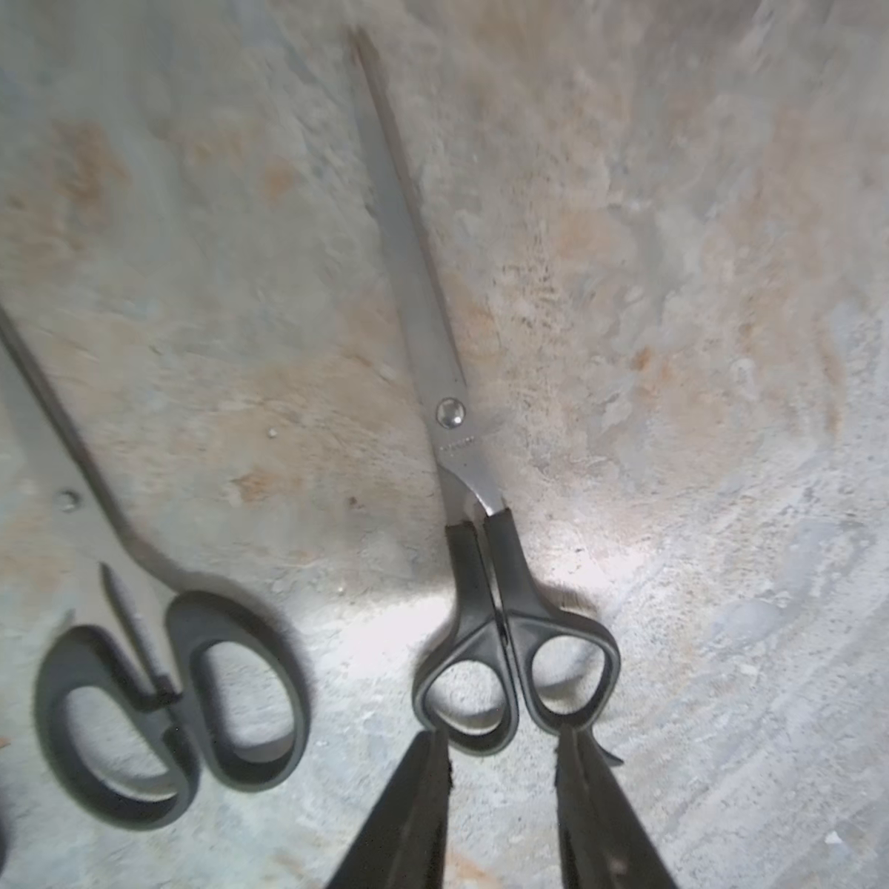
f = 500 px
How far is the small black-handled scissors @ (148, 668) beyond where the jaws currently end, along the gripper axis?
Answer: 17 mm
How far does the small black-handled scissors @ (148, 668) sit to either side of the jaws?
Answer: left by 82 mm
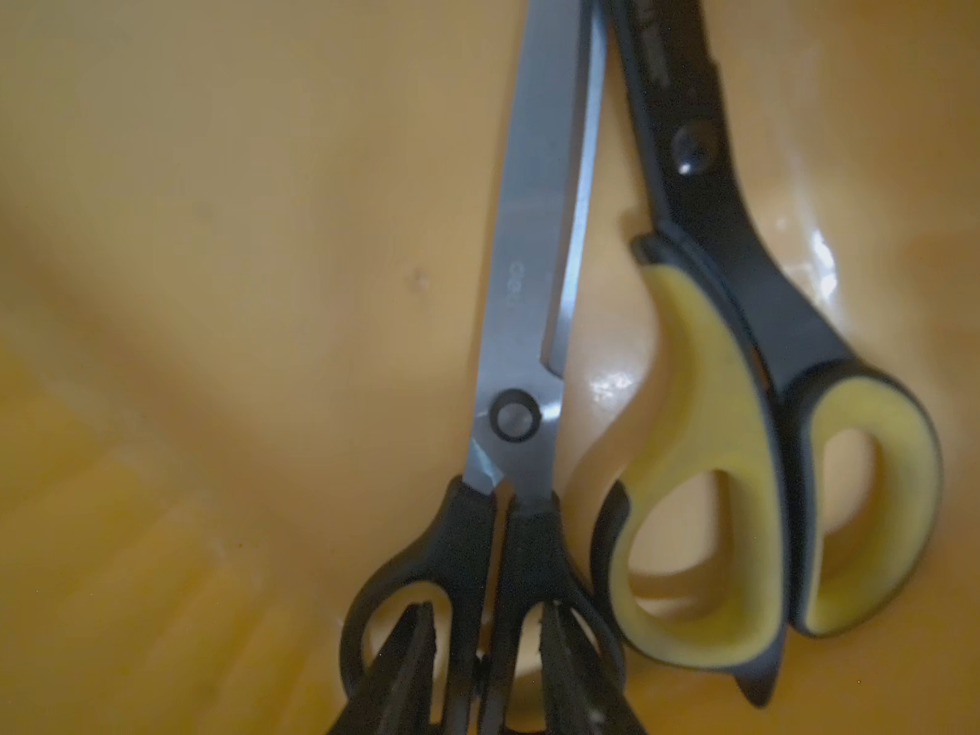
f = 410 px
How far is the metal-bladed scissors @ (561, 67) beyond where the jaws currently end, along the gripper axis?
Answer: 26 mm
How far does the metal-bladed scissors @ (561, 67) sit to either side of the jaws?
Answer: right by 12 mm
